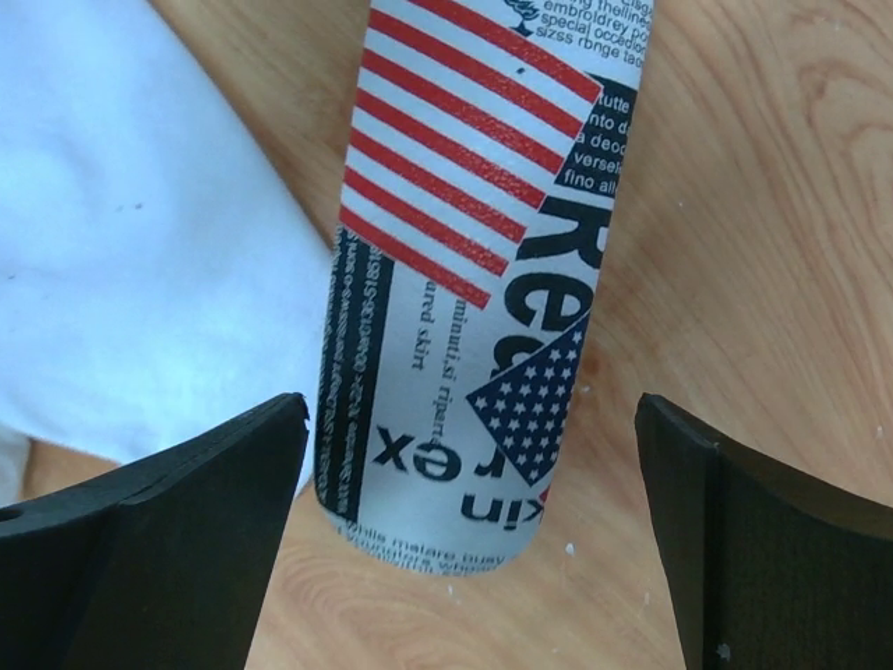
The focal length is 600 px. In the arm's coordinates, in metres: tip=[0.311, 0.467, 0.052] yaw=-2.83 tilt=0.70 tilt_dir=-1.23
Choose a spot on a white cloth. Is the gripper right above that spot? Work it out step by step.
White cloth: at (117, 251)
Going straight down, the gripper lands at: (468, 410)
Error right in the image ≈ -0.091 m
Error up in the image ≈ 0.039 m
Image right, in the arm's axes = (cos(yaw), sin(yaw)) = (cos(-2.83), sin(-2.83)) = (-0.952, -0.307)
Image up, in the arm's axes = (-sin(yaw), cos(yaw)) = (0.307, -0.952)
Move = error right × image right + error up × image up = -0.091 × (-0.952, -0.307) + 0.039 × (0.307, -0.952) = (0.099, -0.009) m
Goal = tip + move = (0.311, 0.467) + (0.099, -0.009) = (0.410, 0.458) m
Length of the move = √(0.099² + (-0.009)²) = 0.099 m
Lined up (within 0.02 m)? 0.099 ≥ 0.02, so no
